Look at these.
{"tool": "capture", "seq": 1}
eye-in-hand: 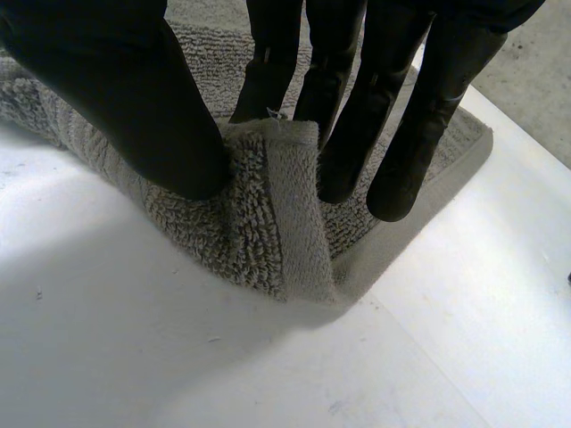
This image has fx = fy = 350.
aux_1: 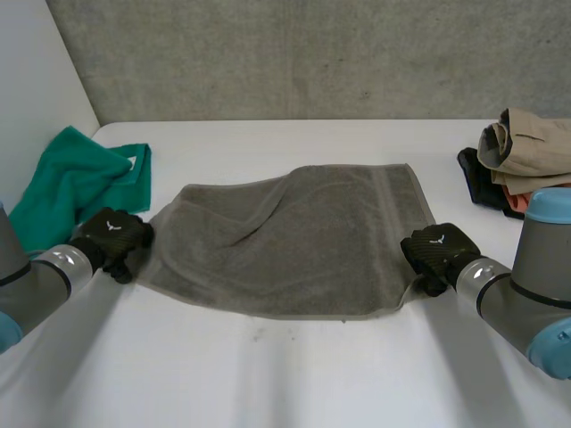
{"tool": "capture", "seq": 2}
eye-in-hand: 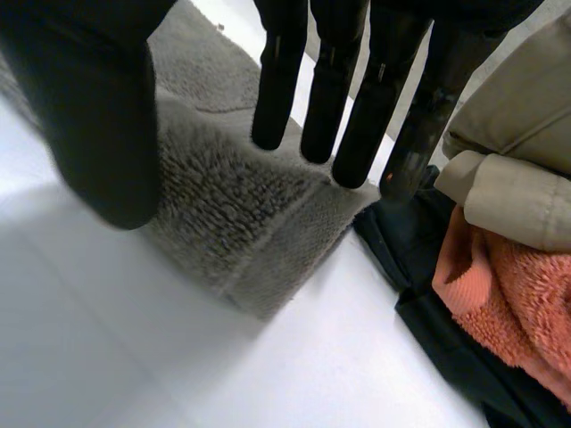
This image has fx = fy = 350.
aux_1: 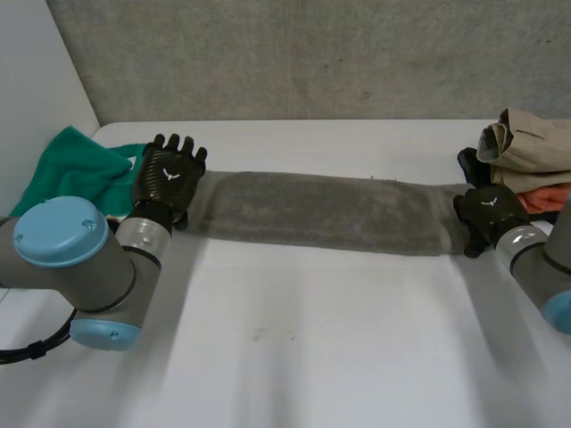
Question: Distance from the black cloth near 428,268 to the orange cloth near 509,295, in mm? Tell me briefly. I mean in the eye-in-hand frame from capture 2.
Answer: The distance is about 46 mm.

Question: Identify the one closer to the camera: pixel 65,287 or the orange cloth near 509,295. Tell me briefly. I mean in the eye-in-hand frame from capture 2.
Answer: Closer: pixel 65,287

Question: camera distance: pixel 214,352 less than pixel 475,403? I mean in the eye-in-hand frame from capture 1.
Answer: yes

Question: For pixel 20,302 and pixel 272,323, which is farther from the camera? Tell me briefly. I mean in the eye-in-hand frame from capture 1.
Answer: The more distant is pixel 272,323.

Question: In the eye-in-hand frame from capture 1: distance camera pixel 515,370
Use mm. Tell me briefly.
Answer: That's 163 mm.

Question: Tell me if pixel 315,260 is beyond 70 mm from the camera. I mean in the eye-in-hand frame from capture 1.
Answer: yes

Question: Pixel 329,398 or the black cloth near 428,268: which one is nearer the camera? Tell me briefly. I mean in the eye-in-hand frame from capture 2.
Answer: Pixel 329,398, by the look of it.

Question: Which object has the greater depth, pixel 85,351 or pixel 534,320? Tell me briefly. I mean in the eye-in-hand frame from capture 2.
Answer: It would be pixel 534,320.

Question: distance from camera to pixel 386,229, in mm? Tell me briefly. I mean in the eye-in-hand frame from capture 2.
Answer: Roughly 215 mm from the viewpoint.

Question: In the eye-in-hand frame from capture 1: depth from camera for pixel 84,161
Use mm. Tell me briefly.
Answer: I'd estimate 124 mm.

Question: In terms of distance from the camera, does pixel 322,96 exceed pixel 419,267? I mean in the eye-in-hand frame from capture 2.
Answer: no

